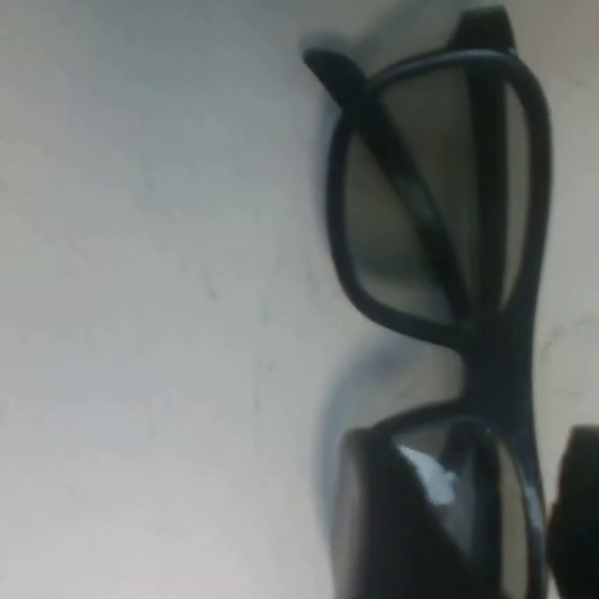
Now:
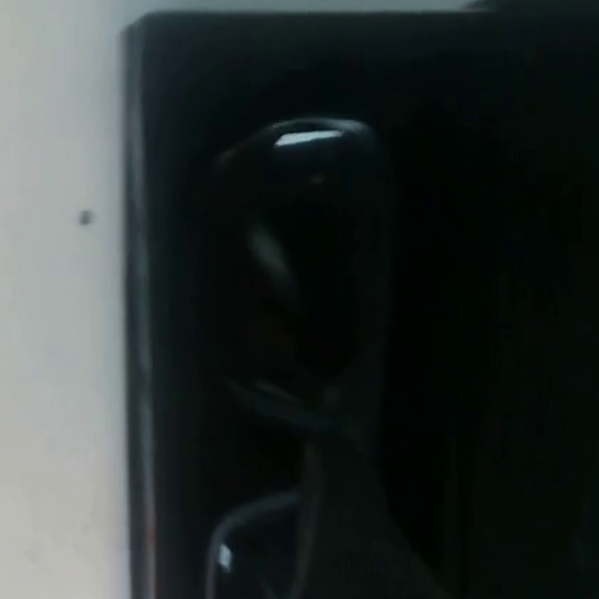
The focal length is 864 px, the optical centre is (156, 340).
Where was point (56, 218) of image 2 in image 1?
out of view
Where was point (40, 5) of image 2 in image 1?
out of view
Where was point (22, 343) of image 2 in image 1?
out of view
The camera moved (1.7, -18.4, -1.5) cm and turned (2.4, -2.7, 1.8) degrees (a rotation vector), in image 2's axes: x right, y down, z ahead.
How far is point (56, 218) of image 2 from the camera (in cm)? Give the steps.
In image 1: out of view, so can't triangulate
Depth ≈ 19.3 cm
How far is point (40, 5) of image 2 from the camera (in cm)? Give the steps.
In image 1: out of view, so can't triangulate
Depth ≈ 18.6 cm
